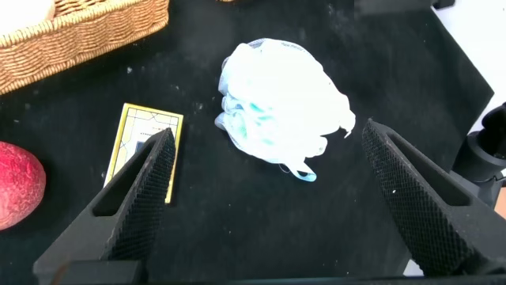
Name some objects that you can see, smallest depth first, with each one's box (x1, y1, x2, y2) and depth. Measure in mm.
1. red pomegranate: [0, 142, 46, 230], 188 mm
2. wicker basket: [0, 0, 168, 94], 241 mm
3. white plastic bag: [215, 39, 355, 181], 256 mm
4. yellow white box: [104, 104, 183, 203], 267 mm

